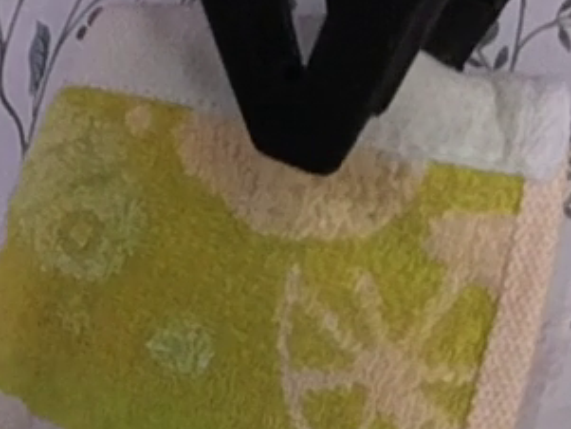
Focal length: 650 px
Report the depth value at the spot at pixel (554, 55). 4.9 inches.
Give the depth of the spot at pixel (522, 188) relative to the camera. 4.1 inches.
camera to the spot at pixel (469, 18) distance pls 4.0 inches.
Taking 3 inches as the threshold, is the spot at pixel (361, 278) beyond it from the camera? Yep.
From where this photo was taken, how far away is the spot at pixel (422, 97)? 4.4 inches.
Quick check: how far is the spot at pixel (469, 18) from the spot at pixel (422, 97)? 0.7 inches.
Work out how far the spot at pixel (270, 325) is from the camera's viewpoint. 4.4 inches.
How far does the camera sit from the spot at pixel (473, 190)? 4.2 inches.
